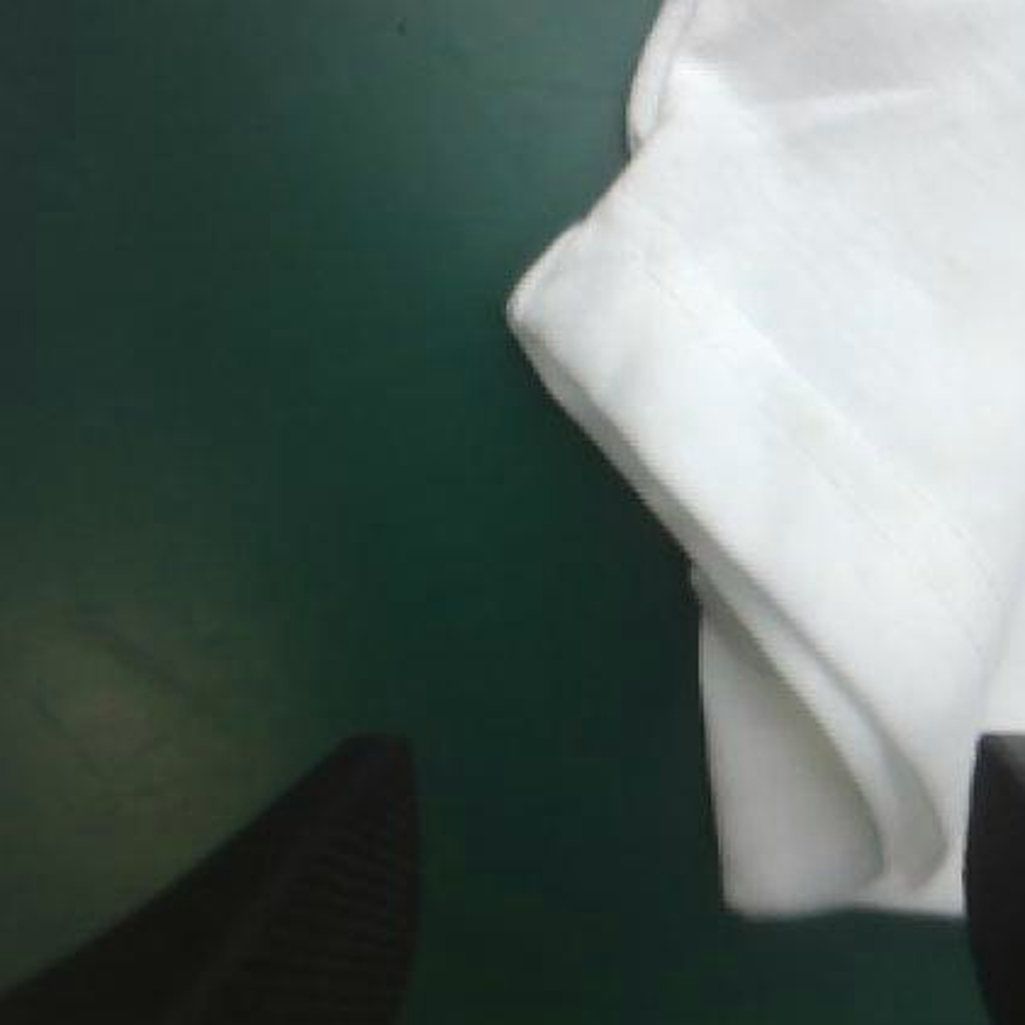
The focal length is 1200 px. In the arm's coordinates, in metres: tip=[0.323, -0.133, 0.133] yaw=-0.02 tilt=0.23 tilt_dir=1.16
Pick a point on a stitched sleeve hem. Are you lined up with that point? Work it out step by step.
Stitched sleeve hem: pixel (773, 500)
Where the gripper would land: (668, 677)
Error right in the image ≈ 0.014 m
Error up in the image ≈ 0.025 m
Image right, in the arm's axes = (cos(yaw), sin(yaw)) = (cos(-0.02), sin(-0.02)) = (1.000, -0.020)
Image up, in the arm's axes = (-sin(yaw), cos(yaw)) = (0.020, 1.000)
Move = error right · image right + error up · image up = 0.014 · (1.000, -0.020) + 0.025 · (0.020, 1.000) = (0.015, 0.025) m
Target = tip + move = (0.323, -0.133) + (0.015, 0.025) = (0.338, -0.108) m
Distance to move = √(0.015² + 0.025²) = 0.029 m
Lined up (within 0.02 m)? 0.029 ≥ 0.02, so no
